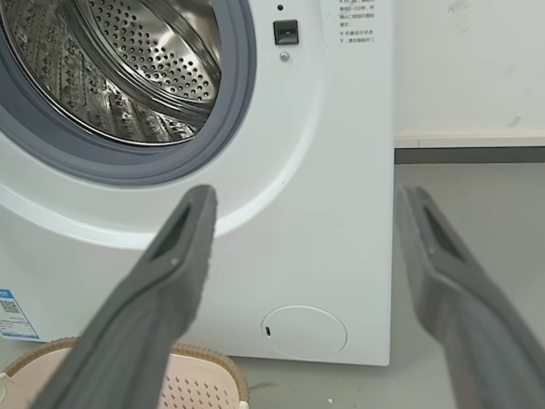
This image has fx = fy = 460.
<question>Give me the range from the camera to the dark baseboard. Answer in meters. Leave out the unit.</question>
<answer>1.015</answer>
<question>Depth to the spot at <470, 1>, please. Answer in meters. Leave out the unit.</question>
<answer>0.876</answer>
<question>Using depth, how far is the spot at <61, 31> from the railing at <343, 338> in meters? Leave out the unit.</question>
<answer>railing not visible</answer>
